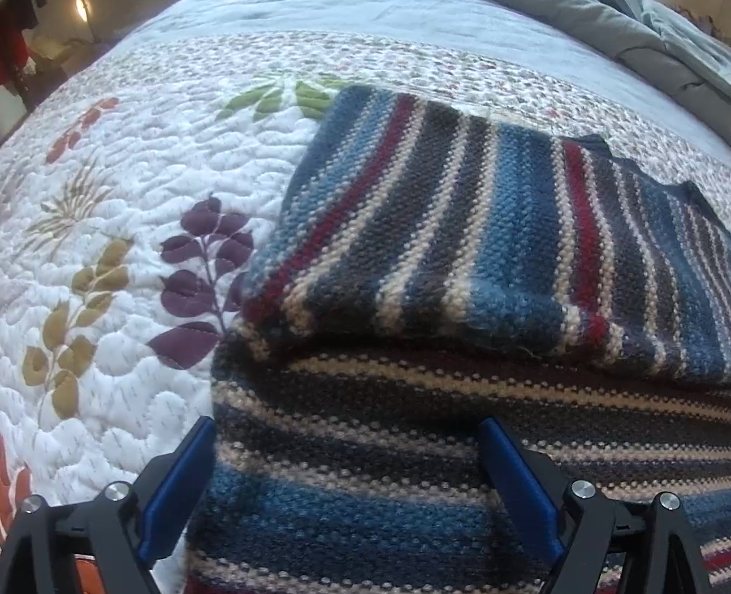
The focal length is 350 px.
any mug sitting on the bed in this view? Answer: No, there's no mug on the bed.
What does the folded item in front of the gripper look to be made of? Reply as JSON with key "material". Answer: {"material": "knit fabric"}
Seen from the camera, which is farther off, point (258, 198) or the striped sweater near (462, 253)? Answer in a sentence. Answer: Of point (258, 198) and the striped sweater near (462, 253), the one with the larger depth is point (258, 198).
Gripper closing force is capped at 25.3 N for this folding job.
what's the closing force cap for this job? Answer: 25.3 N
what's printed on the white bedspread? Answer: Colorful leaves and sprigs
